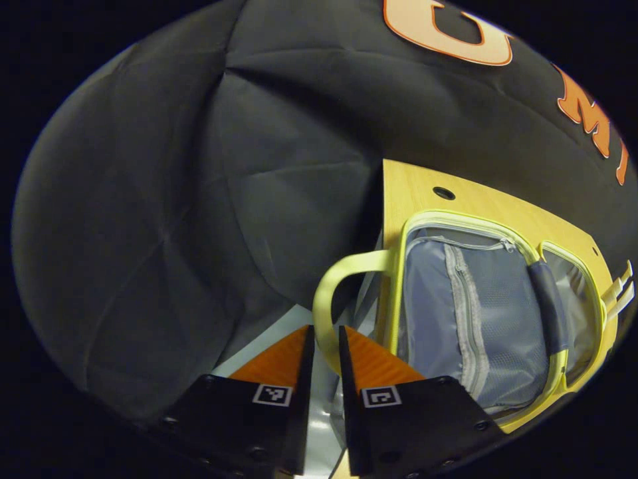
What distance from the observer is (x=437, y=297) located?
0.178 m

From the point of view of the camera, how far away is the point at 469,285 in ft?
0.595

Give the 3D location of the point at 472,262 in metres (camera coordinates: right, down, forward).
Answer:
(0.183, 0.030, 0.205)

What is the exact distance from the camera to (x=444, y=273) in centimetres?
19.7

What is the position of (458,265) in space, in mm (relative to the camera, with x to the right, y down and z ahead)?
(158, 32, 203)

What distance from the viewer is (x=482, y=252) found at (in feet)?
0.704

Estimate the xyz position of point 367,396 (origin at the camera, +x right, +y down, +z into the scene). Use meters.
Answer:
(0.016, 0.063, 0.054)

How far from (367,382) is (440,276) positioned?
16.9cm

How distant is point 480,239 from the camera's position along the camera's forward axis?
0.220 metres

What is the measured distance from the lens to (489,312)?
0.154 m

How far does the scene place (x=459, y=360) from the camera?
0.409 feet

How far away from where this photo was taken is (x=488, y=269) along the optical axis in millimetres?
196

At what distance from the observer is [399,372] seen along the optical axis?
0.072 m
